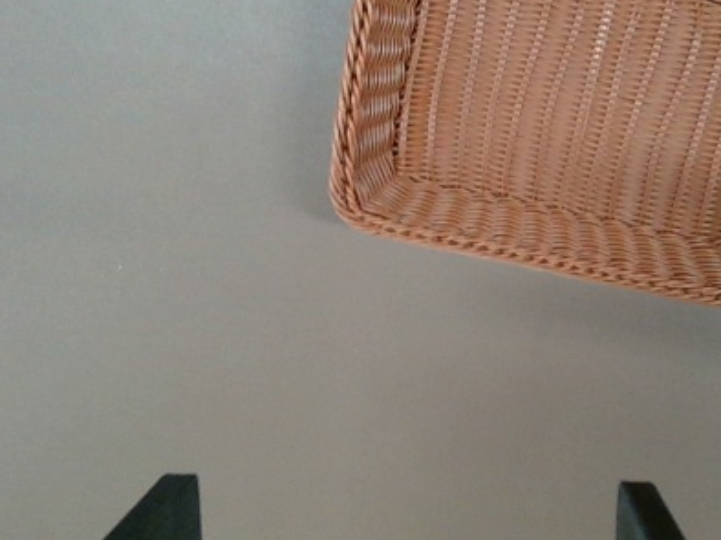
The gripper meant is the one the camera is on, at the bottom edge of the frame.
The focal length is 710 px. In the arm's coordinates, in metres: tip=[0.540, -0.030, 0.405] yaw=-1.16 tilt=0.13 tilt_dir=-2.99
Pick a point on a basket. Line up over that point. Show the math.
Basket: pixel (601, 88)
Going straight down, the gripper lands at: (454, 236)
Offset right in the image ≈ 0.110 m
Offset up in the image ≈ 0.100 m
Image right, in the arm's axes = (cos(yaw), sin(yaw)) = (cos(-1.16), sin(-1.16)) = (0.399, -0.917)
Image up, in the arm's axes = (-sin(yaw), cos(yaw)) = (0.917, 0.399)
Move = offset right × image right + offset up × image up = 0.110 × (0.399, -0.917) + 0.100 × (0.917, 0.399) = (0.136, -0.061) m
Goal = tip + move = (0.540, -0.030) + (0.136, -0.061) = (0.676, -0.091) m
Distance to move = √(0.136² + (-0.061)²) = 0.149 m
Lined up before the move (within 0.02 m)? 0.149 ≥ 0.02, so no
